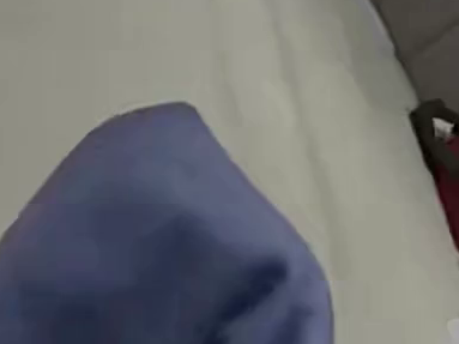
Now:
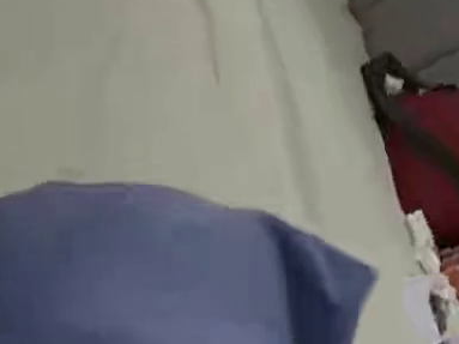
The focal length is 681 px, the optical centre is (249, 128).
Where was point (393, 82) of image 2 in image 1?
[442, 125]
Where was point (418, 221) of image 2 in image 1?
out of view
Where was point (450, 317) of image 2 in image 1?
out of view
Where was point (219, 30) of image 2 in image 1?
[243, 126]
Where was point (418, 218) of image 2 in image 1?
out of view
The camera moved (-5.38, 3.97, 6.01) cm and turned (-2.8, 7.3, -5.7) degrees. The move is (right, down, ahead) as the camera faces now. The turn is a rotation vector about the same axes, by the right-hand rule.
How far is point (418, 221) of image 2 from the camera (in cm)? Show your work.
In image 1: out of view, so can't triangulate
Estimated depth ≈ 89.1 cm
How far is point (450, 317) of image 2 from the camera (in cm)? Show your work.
In image 1: out of view, so can't triangulate
Estimated depth ≈ 81.4 cm
